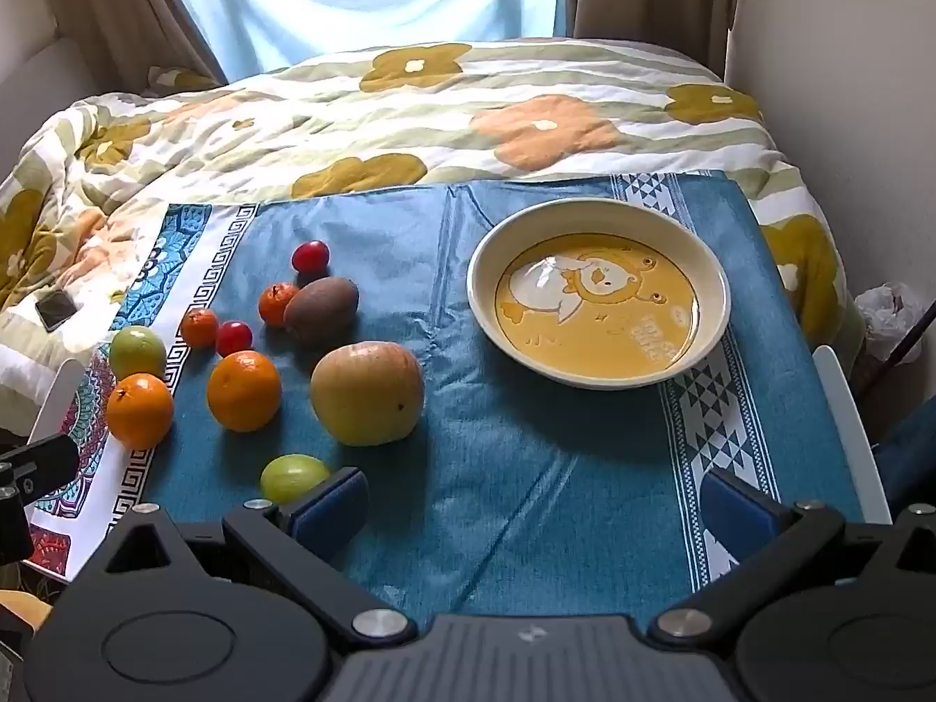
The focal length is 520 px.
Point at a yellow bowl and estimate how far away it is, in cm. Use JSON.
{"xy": [544, 222], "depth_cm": 44.0}
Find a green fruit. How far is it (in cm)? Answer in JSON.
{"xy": [289, 476], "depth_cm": 27.3}
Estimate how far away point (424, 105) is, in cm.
101.3
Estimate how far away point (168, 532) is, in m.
0.07
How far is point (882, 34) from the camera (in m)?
0.67
